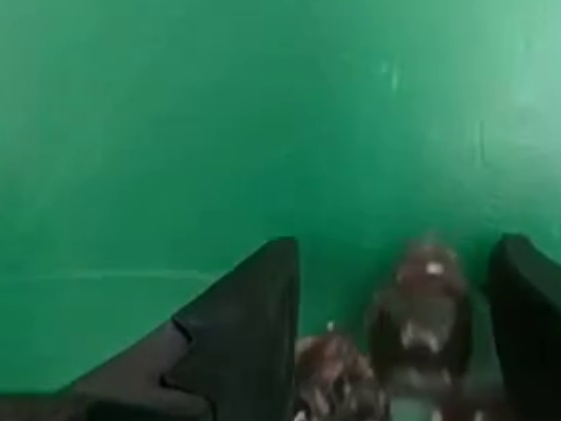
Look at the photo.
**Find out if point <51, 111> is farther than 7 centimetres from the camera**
yes

